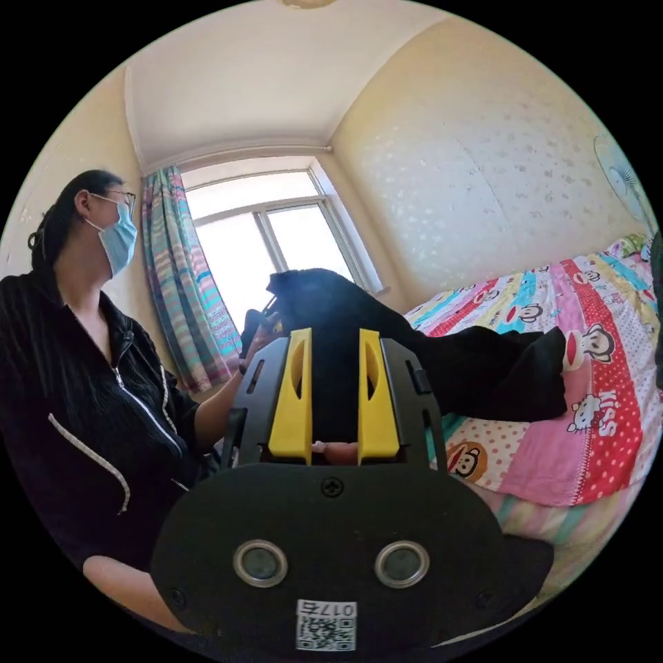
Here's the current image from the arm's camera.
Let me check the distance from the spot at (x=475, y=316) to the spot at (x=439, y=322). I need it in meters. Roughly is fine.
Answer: Approximately 0.2 m.
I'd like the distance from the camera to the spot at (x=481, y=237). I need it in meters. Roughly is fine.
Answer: Approximately 1.2 m.
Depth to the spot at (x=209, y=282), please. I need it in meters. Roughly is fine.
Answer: Approximately 1.4 m.
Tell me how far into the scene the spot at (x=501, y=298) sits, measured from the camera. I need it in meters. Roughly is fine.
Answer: Approximately 0.8 m.
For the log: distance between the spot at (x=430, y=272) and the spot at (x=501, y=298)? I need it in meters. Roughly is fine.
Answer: Approximately 1.1 m.
